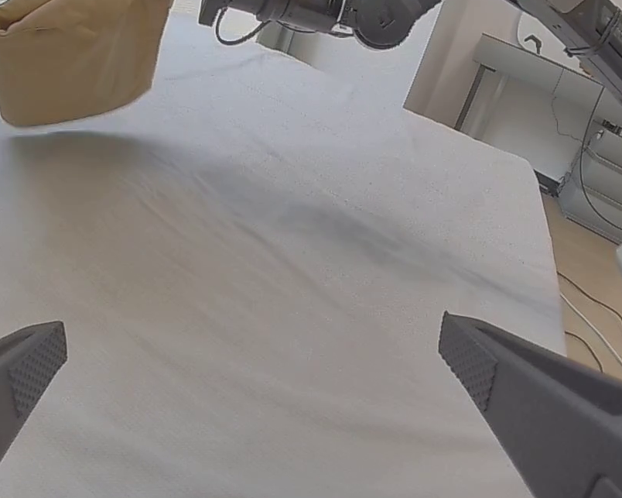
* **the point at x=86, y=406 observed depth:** 0.223 m
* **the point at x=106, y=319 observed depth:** 0.274 m
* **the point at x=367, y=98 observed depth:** 1.118 m
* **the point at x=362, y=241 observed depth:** 0.489 m
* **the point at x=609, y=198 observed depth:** 2.081 m
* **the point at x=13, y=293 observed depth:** 0.248 m
